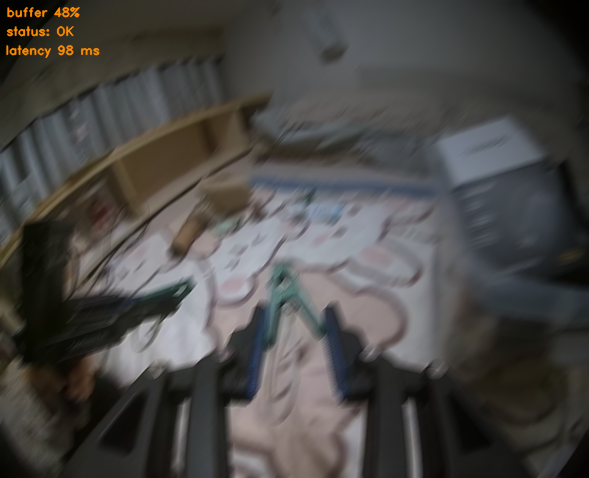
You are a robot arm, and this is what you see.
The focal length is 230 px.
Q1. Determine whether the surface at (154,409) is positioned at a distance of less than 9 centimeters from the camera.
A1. yes

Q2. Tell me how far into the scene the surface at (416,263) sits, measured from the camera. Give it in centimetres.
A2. about 35 centimeters

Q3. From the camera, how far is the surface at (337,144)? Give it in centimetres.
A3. about 78 centimeters

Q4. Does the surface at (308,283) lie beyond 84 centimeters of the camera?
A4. no

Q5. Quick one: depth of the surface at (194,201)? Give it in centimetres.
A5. about 74 centimeters

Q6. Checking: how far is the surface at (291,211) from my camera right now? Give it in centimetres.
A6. about 58 centimeters

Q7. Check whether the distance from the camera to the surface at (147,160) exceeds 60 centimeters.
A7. yes

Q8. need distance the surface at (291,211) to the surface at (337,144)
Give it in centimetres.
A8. about 40 centimeters

